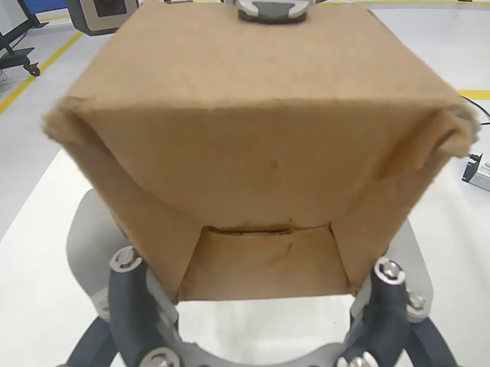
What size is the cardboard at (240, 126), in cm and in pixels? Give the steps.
Physical size ≈ 9.9 cm
Endpoints: (127, 22), (379, 255)
Size in the image = √((379 − 127)² + (255 − 22)²) = 343 px
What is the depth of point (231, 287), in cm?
9.8
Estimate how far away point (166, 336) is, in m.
0.067
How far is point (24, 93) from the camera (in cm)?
174.6
